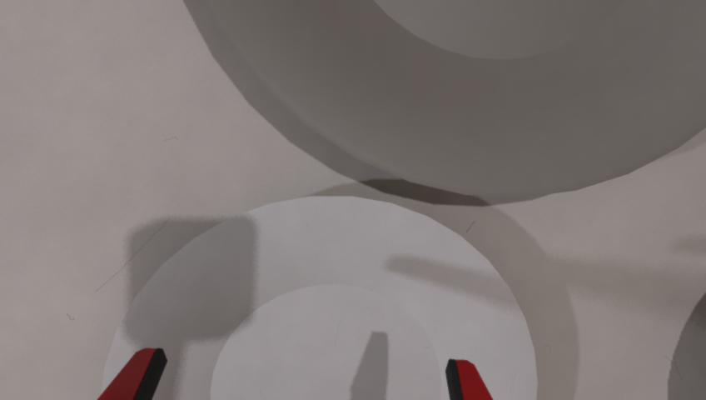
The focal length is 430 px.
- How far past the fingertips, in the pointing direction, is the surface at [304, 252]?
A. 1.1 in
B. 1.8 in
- B
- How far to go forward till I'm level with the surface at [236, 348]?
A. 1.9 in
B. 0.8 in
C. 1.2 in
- C
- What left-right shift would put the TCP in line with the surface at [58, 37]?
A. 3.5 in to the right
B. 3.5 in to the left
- B
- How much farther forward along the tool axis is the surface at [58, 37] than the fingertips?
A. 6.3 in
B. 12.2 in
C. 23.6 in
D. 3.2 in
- D
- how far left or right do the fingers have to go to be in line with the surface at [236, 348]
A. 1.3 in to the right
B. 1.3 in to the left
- B
